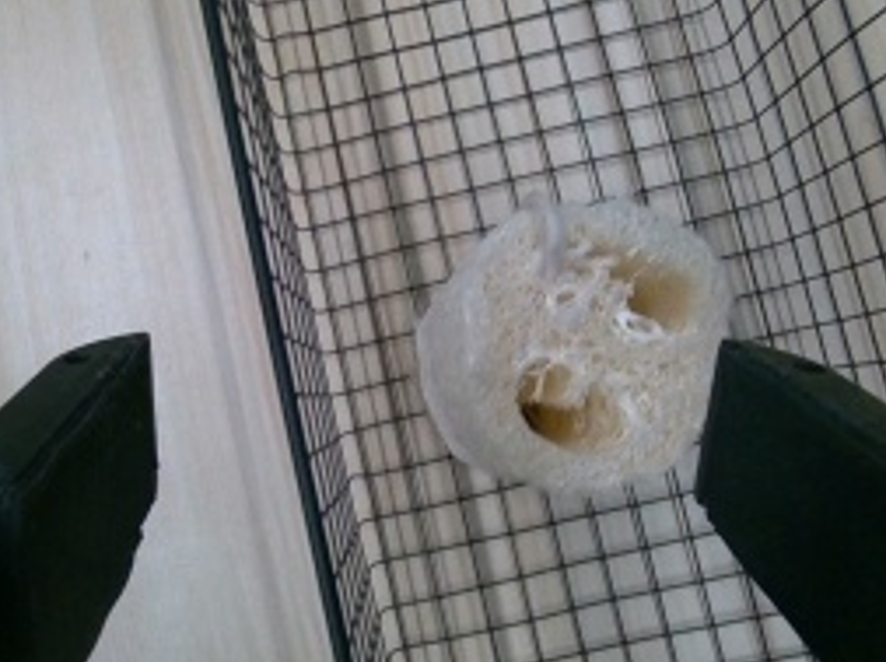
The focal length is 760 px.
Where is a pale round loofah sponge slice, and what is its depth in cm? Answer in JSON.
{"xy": [572, 323], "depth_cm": 15.3}
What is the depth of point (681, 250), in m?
0.152
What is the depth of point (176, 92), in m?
0.252
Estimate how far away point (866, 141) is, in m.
0.231
